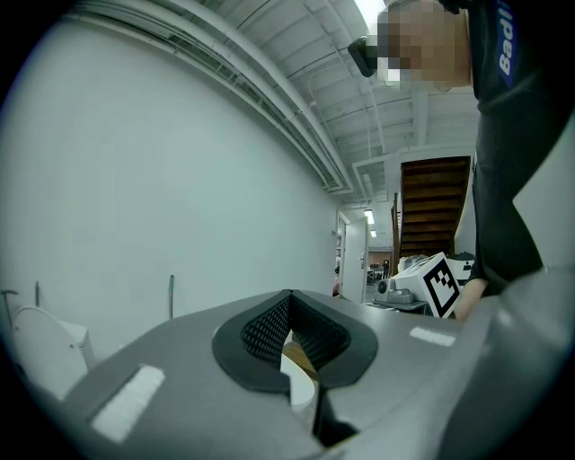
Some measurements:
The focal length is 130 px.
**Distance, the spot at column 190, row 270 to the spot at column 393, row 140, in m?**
I get 2.66 m.

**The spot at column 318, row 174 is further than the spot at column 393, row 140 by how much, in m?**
By about 0.92 m.

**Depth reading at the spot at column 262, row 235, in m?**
The spot at column 262, row 235 sits about 1.23 m away.

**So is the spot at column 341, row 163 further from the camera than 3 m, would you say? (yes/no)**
no

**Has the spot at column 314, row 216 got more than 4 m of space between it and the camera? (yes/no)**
no

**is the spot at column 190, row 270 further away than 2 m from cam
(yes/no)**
no

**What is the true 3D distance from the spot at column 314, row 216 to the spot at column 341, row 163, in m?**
~0.90 m

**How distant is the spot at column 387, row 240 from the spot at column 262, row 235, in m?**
Close to 4.97 m.

